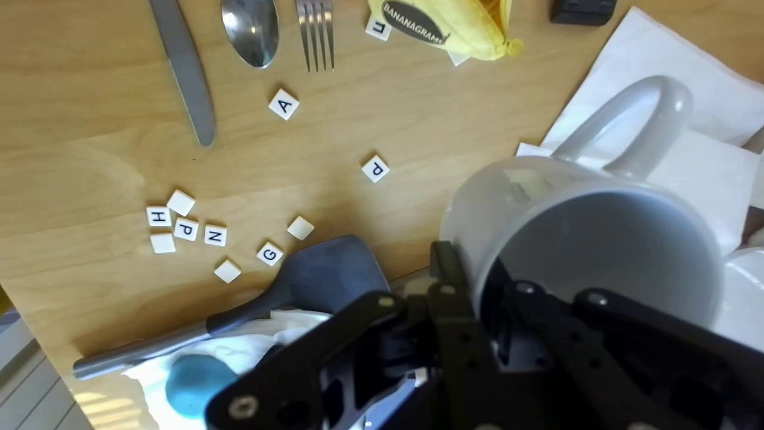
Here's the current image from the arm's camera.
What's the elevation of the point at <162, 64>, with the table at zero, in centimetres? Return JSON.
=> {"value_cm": 0.0}
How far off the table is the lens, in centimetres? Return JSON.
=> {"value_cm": 37.6}
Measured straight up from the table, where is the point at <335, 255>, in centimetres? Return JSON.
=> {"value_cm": 2.9}
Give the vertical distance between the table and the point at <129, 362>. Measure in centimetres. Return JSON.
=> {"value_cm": 2.5}
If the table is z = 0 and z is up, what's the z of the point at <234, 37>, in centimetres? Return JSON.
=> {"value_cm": 1.6}
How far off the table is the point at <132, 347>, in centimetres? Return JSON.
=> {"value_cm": 1.9}
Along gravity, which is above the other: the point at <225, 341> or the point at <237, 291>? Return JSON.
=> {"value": "point at <225, 341>"}
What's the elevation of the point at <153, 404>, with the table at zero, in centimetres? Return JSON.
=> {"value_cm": 2.1}
